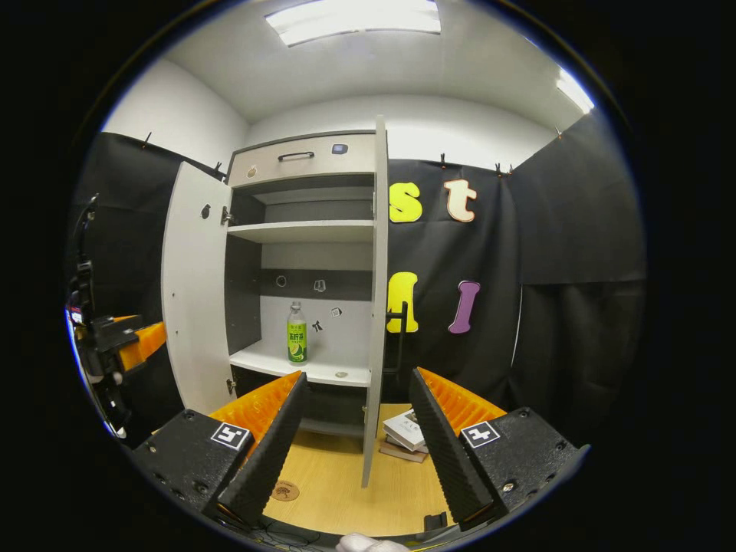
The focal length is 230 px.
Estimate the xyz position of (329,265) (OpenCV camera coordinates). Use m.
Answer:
(-0.132, -0.041, 0.796)

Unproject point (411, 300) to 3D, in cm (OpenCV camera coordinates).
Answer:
(20.4, 13.0, 107.5)

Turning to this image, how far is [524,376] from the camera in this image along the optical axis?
2.868 ft

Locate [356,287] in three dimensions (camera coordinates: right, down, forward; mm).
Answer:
(-37, 45, 785)

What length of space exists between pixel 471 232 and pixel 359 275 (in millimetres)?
673

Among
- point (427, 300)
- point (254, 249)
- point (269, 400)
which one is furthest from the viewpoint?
point (427, 300)

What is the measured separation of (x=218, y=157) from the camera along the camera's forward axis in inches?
41.10

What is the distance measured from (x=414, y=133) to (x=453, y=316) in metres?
1.208

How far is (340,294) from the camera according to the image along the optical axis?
0.790m

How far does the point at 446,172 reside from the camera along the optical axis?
107.7 centimetres

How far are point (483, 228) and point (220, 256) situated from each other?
3.780 ft

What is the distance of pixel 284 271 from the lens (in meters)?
0.822

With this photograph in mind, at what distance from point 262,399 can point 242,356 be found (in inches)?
26.34

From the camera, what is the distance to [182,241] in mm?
430

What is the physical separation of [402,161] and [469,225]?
517mm

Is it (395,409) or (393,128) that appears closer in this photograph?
(395,409)

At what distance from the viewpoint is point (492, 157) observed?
1065 millimetres

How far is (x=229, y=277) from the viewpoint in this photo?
0.643 m

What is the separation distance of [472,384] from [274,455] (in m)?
1.306

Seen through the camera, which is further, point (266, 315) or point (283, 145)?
point (266, 315)

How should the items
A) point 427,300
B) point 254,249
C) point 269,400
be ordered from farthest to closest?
point 427,300 > point 254,249 > point 269,400

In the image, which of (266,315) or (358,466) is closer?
(358,466)

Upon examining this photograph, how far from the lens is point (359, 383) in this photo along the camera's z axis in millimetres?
529
